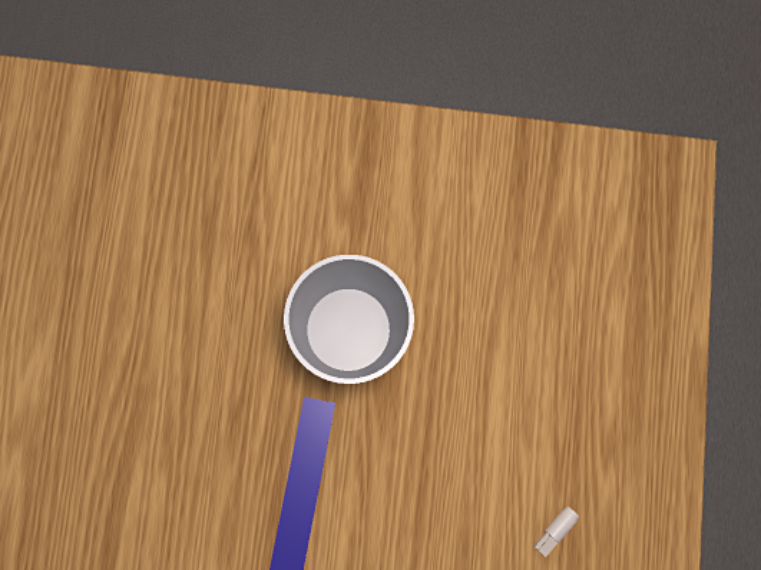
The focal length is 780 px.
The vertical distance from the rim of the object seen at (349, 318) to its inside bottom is 9 centimeters.
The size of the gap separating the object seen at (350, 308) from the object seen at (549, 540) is 19 centimeters.
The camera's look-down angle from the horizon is 81°.
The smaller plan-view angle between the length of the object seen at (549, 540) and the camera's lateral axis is 47°.
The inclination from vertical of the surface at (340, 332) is 90°.
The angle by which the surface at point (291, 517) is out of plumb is 90°.
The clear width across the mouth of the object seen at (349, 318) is 8 centimeters.
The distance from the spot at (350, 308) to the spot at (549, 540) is 24 centimeters.
